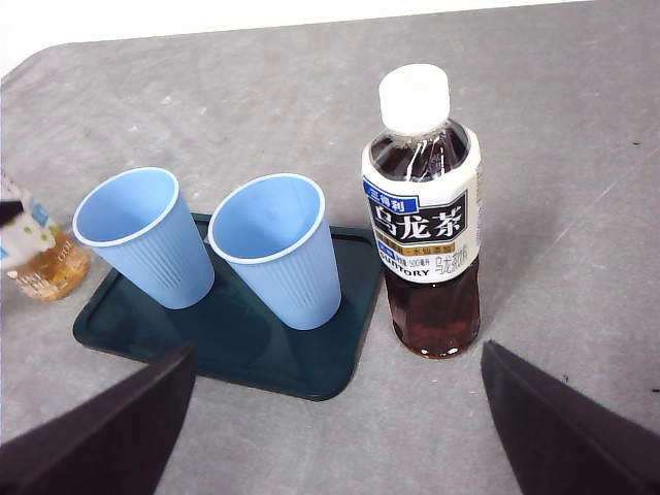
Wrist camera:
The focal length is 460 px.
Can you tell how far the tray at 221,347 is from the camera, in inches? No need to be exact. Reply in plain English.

The tray at 221,347 is at a depth of 15in.

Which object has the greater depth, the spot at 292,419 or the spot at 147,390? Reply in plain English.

Of the spot at 292,419 and the spot at 147,390, the more remote from the camera is the spot at 292,419.

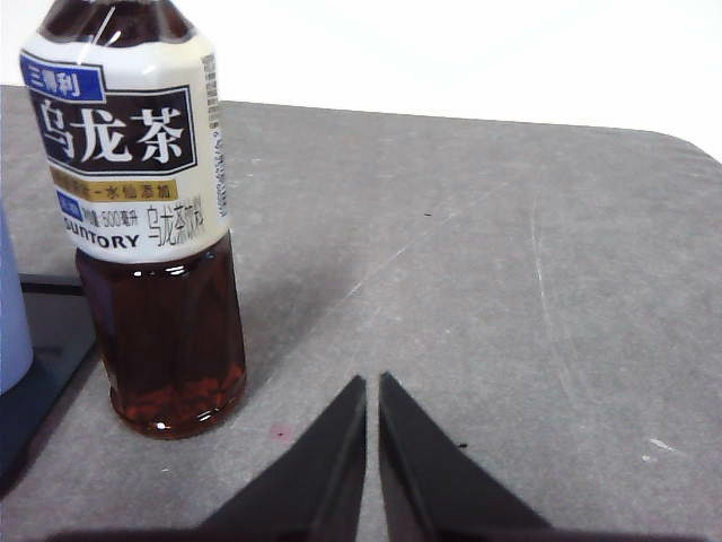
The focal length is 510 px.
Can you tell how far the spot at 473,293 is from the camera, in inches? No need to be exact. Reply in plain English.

The spot at 473,293 is at a depth of 14in.

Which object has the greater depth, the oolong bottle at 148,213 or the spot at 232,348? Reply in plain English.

Of the oolong bottle at 148,213 and the spot at 232,348, the more remote from the camera is the spot at 232,348.

